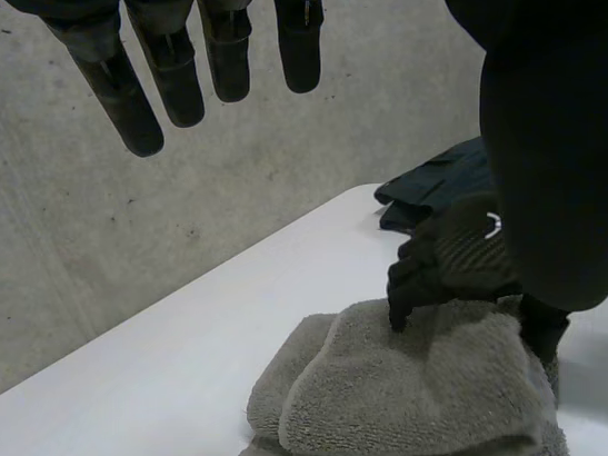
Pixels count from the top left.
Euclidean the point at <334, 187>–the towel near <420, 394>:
74.1cm
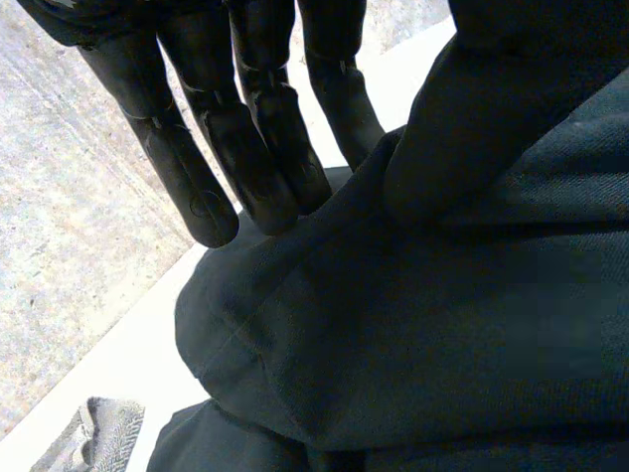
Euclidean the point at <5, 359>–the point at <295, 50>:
69.1cm
